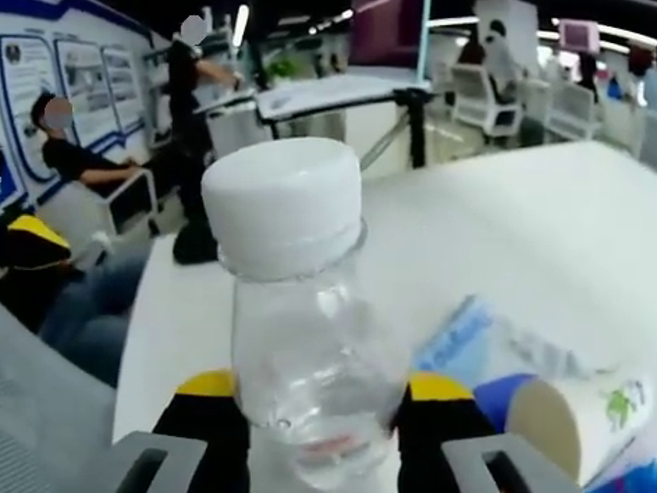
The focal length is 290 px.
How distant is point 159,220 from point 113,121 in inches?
71.70

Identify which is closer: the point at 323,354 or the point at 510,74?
the point at 323,354

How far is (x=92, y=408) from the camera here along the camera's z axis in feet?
0.540

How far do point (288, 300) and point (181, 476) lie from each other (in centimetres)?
4.8

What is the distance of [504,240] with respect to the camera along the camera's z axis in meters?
0.300

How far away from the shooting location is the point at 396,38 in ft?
1.350

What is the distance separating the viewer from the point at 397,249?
0.313 meters

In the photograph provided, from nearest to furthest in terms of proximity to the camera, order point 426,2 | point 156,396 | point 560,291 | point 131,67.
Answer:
point 156,396 → point 560,291 → point 426,2 → point 131,67

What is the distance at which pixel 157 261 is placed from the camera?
35.4 cm

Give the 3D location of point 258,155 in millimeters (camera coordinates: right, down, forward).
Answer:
(-16, -20, 63)

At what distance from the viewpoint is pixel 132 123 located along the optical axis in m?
2.824

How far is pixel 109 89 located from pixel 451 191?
3565mm

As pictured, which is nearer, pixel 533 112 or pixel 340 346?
pixel 340 346

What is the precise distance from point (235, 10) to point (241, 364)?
197.42 inches

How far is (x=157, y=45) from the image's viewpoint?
335.3cm

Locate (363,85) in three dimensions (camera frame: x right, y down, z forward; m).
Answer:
(0.062, -0.274, 0.450)

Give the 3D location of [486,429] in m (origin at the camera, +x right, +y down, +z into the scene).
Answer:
(0.043, 0.049, 0.060)

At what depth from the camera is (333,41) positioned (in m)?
4.130

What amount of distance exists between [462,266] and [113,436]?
0.358 metres

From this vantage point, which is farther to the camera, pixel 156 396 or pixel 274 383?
pixel 156 396

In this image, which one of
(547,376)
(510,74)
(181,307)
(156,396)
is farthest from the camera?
(510,74)

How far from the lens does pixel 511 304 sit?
0.227 m

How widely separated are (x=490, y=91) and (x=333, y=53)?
134.72 inches
